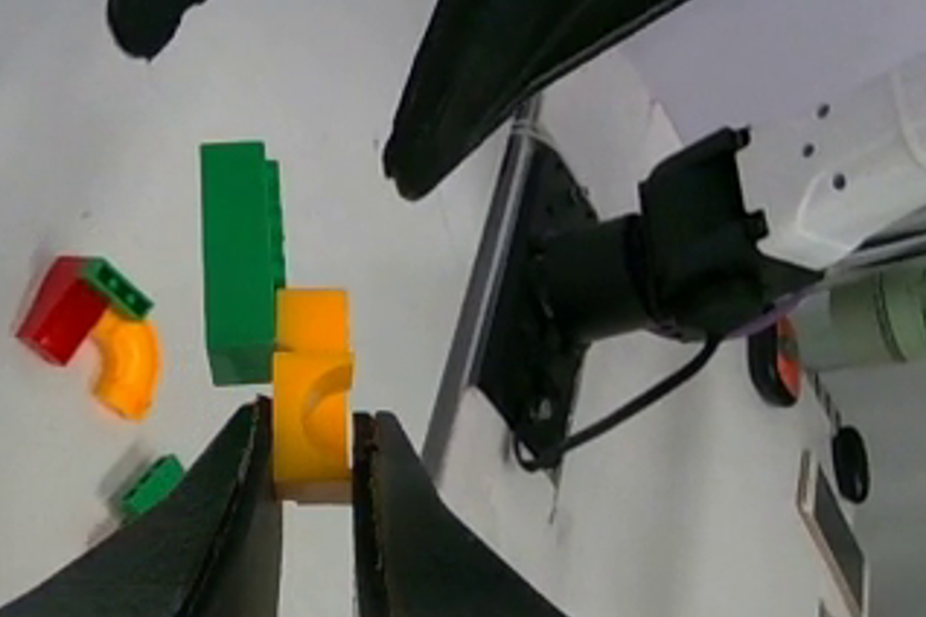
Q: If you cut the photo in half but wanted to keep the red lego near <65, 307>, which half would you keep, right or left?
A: left
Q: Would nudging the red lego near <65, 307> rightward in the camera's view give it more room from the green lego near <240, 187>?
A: no
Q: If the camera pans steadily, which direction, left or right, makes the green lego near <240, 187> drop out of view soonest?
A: right
